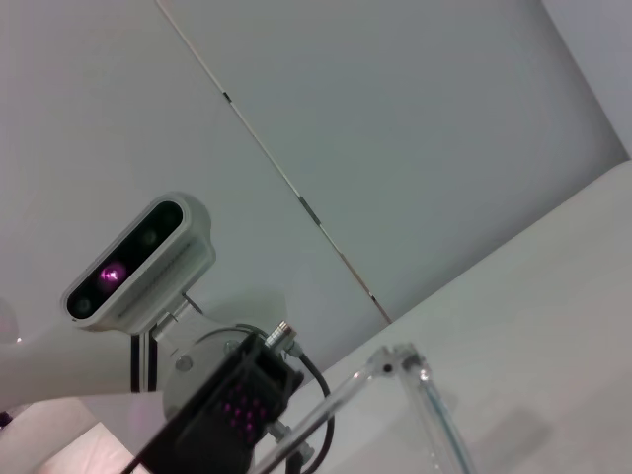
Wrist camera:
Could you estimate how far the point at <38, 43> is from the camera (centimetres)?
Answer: 62.5 centimetres.
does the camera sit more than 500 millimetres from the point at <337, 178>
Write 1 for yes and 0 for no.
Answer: 1
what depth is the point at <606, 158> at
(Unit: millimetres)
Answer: Somewhere near 790 millimetres.
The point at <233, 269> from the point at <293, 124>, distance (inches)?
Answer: Roughly 7.5 inches in a straight line.
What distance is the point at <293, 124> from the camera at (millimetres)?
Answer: Its depth is about 697 millimetres.
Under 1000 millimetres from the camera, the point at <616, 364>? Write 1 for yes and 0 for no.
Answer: 1
